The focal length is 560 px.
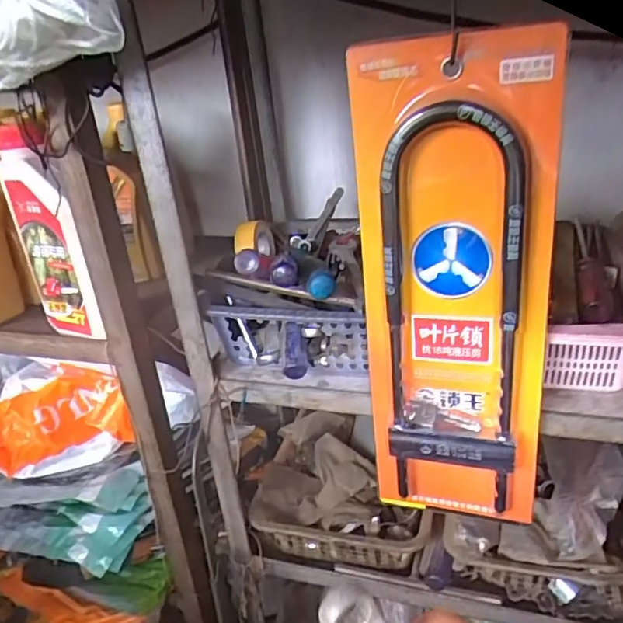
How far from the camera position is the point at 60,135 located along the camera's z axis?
0.490 meters

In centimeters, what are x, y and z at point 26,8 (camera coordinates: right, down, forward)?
(-18.1, -19.2, 35.3)

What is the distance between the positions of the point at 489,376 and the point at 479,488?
0.116m

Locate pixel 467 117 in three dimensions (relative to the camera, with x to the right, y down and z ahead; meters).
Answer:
(0.107, -0.133, 0.382)

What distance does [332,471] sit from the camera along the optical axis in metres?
0.685

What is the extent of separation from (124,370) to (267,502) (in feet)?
0.807

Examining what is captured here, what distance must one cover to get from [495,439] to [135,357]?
36.3cm

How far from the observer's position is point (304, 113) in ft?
2.587

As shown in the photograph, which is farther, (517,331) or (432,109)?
(517,331)

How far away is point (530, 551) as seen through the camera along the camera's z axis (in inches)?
23.67

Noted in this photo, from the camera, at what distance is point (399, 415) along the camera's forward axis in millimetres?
502

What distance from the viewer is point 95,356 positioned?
0.604 metres

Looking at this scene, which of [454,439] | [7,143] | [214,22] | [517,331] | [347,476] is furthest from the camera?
[214,22]

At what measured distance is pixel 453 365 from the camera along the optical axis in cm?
47.7

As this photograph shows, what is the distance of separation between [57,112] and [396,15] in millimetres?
480

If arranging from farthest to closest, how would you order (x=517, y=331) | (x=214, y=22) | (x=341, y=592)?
(x=214, y=22) > (x=517, y=331) > (x=341, y=592)

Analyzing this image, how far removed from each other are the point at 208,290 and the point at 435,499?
1.006 ft

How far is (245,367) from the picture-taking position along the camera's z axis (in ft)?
1.929

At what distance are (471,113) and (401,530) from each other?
0.477m

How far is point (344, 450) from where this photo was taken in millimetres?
719

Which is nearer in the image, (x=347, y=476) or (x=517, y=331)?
(x=517, y=331)

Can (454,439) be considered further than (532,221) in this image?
Yes

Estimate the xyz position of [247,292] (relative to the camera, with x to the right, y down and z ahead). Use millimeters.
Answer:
(-64, -19, 554)
